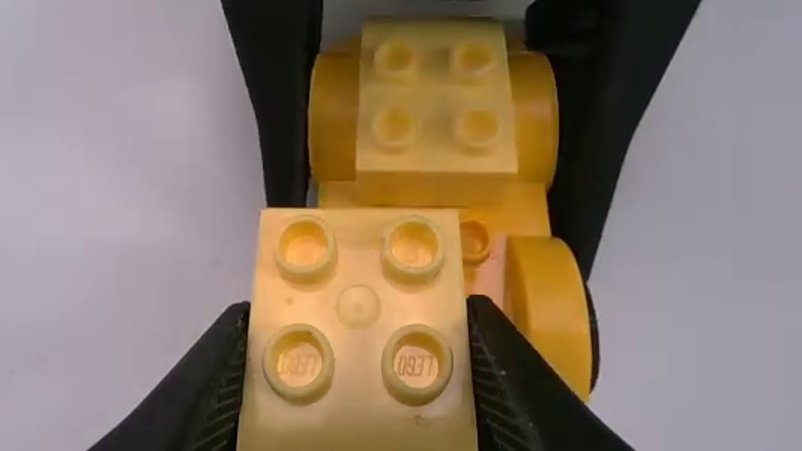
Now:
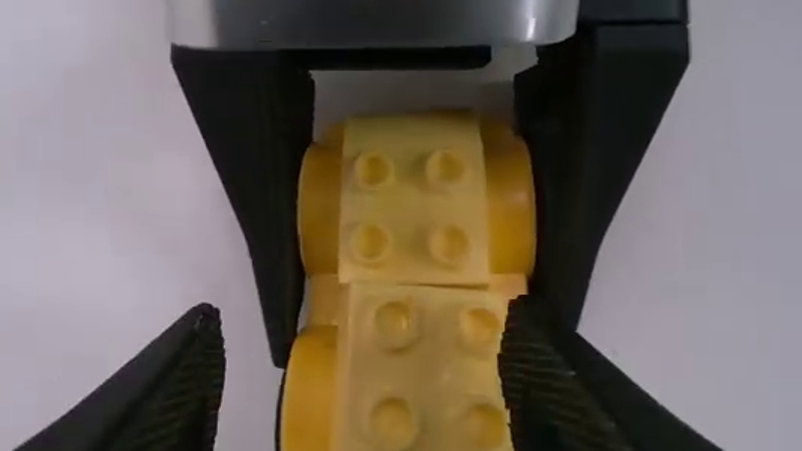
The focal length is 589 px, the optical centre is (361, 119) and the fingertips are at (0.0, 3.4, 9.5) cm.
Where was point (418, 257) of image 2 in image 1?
[443, 143]
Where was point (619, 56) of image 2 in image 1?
out of view
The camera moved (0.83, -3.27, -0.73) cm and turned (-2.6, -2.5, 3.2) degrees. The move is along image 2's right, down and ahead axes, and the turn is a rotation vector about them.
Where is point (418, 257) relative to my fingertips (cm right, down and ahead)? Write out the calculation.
In image 1: (443, 143)
Lens distortion: small
Corrected for the turn = (443, 143) rotated by (2.6, 2.5, -3.2) degrees = (470, 111)
Disparity in y = 111 - 257 = -146 px
Pixels from centre = 111 - 119 = -8 px
Depth = (focal length · move down - pixels from centre · move ahead) / disparity = (589 · (-3.27) - (-8) · (-0.73)) / (-146) = (-1926.03 - 5.84) / (-146) = -1931.87 / (-146) = 13.2 cm
Right of the camera = (x - centre x) · depth / focal length = (418 - 361) · 13.2 / 589 = 1.3 cm
Down from the camera = (y - centre y) · depth / focal length = (257 - 119) · 13.2 / 589 = 3.1 cm
Offset = (right, down, depth) - fingertips = (1.3, 3.1, 13.2) - (0.0, 3.4, 9.5) = (1.3, -0.3, 3.7) cm
Between the fingers? no
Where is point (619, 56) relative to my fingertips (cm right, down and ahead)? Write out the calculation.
In image 1: out of view, so can't triangulate
Estimated depth ≈ 10.9 cm
Right of the camera = (x - centre x) · depth / focal length = (619 - 361) · 10.9 / 589 = 4.8 cm
Down from the camera = (y - centre y) · depth / focal length = (56 - 119) · 10.9 / 589 = -1.2 cm
Offset = (right, down, depth) - fingertips = (4.8, -1.2, 10.9) - (0.0, 3.4, 9.5) = (4.8, -4.6, 1.4) cm
Between the fingers? no
